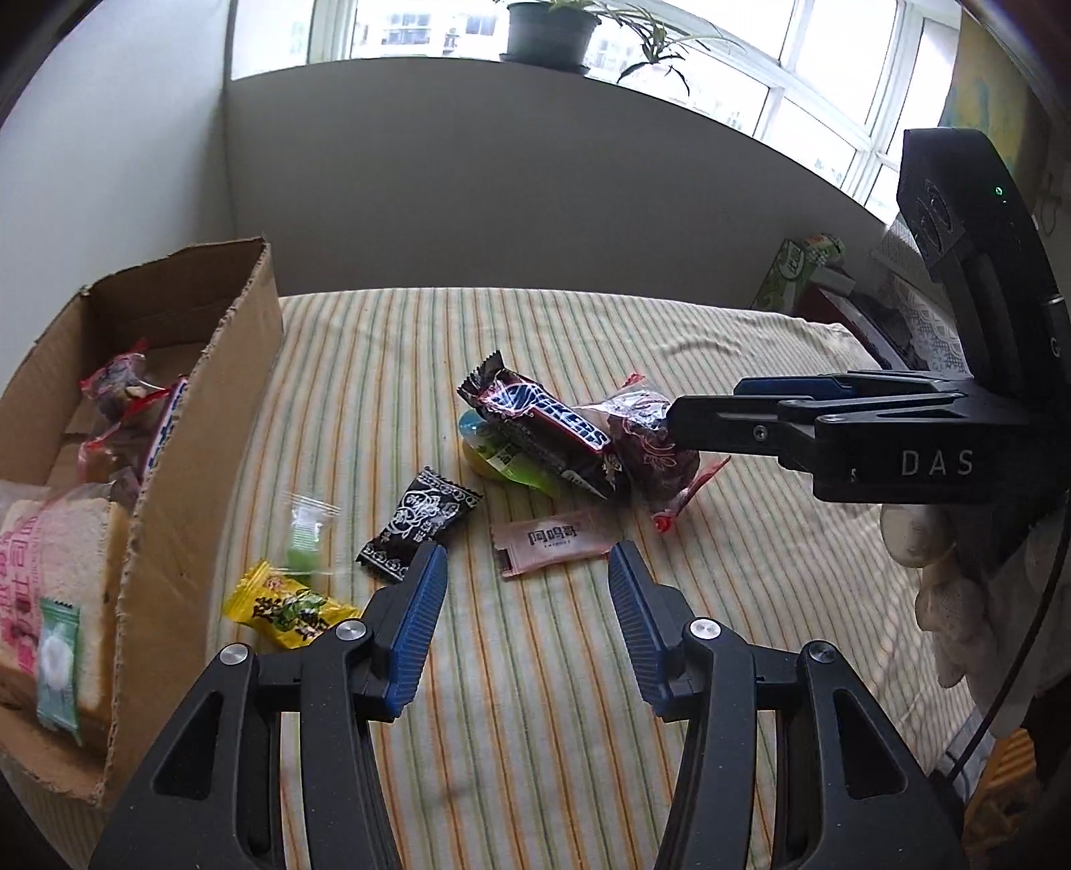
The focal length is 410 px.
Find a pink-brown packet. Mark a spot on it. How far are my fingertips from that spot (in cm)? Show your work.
Where the fingertips would meet: at (526, 551), depth ≈ 13.1 cm
Pink-brown packet: at (556, 539), depth ≈ 16.1 cm
Forward = object depth - fingertip depth = 16.1 - 13.1 = 3.0 cm
Right of the fingertips ≈ 1.2 cm
Down from the fingertips ≈ 0.3 cm
Straight-line distance = √(forward² + right² + down²) = √(3.0² + 1.2² + 0.3²) = 3.2 cm
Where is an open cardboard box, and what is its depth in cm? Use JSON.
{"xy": [201, 415], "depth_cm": 11.0}
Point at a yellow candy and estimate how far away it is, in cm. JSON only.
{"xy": [292, 606], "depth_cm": 11.2}
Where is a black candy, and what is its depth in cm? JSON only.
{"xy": [419, 523], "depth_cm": 14.8}
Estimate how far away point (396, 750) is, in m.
0.100
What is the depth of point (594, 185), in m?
0.596
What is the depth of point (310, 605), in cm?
11.6
